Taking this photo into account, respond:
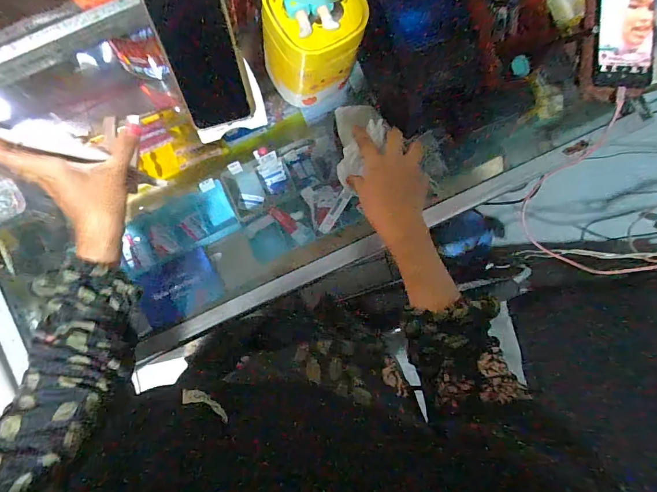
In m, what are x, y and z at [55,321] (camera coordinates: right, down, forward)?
(-0.244, 0.067, 0.329)

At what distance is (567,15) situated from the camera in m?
0.549

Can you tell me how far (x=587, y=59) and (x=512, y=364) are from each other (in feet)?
2.090

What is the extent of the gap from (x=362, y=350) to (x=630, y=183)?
2.294ft

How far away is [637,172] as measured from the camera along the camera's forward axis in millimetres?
772

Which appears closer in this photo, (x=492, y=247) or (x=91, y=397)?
(x=91, y=397)

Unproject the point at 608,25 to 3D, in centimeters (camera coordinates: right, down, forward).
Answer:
(36.7, -29.1, 52.8)

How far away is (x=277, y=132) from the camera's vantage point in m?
0.835

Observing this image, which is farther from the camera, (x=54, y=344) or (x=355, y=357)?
(x=355, y=357)

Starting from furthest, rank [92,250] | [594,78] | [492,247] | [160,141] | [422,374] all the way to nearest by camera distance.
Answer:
[492,247]
[160,141]
[594,78]
[422,374]
[92,250]

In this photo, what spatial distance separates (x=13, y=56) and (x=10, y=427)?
0.338m

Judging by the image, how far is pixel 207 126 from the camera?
1.606 ft

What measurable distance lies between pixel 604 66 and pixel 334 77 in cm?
35.9

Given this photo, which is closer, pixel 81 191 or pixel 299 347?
pixel 81 191

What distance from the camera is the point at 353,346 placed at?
43.2 centimetres

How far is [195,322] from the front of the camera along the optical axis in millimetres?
506

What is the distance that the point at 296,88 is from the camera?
519 mm

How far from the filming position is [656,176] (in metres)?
0.731

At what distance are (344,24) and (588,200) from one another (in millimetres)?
755

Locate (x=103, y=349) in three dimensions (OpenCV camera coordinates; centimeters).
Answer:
(-21.0, 9.6, 34.6)

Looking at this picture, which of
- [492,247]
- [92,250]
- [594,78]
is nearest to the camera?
[92,250]

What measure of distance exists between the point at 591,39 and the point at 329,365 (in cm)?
55.2

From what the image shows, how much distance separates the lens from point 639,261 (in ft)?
2.112
